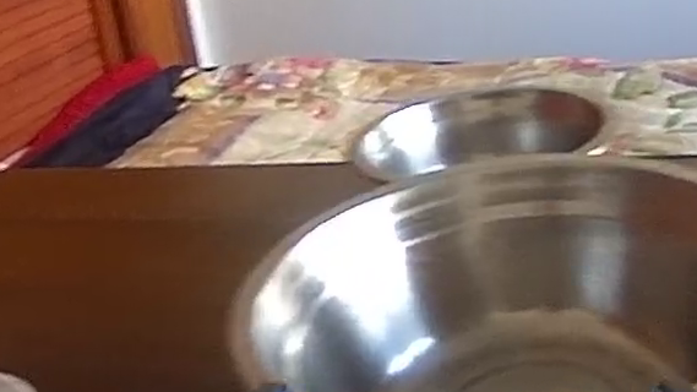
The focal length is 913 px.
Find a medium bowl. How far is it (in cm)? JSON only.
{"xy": [479, 131], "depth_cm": 47.3}
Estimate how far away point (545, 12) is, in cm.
222.5
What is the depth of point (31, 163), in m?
1.19
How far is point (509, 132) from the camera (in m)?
0.47
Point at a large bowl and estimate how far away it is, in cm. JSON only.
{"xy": [536, 314], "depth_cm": 34.3}
